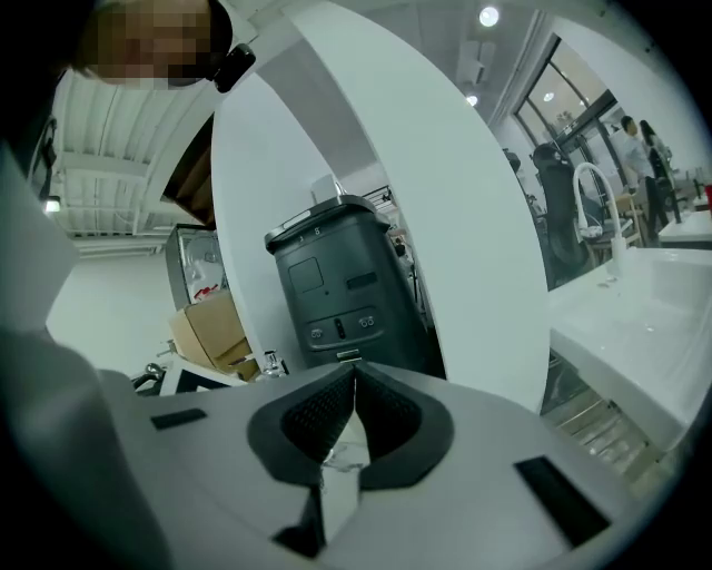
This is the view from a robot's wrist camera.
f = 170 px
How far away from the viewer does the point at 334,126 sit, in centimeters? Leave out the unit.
348.7

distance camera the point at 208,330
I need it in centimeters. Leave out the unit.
60.4

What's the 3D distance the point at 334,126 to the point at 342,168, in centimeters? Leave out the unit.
170.5

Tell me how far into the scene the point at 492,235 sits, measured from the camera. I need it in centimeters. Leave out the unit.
21.6

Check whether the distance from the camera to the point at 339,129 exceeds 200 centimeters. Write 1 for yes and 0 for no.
1

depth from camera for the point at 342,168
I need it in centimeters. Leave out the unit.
517.9

